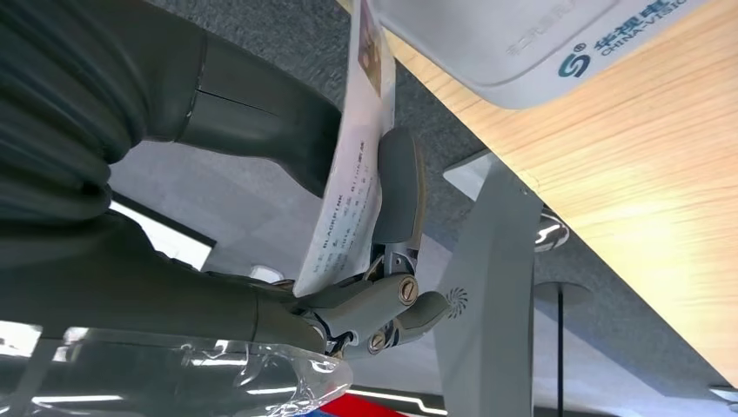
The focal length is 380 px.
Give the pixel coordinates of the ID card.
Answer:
(348, 182)

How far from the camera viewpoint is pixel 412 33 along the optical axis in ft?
0.42
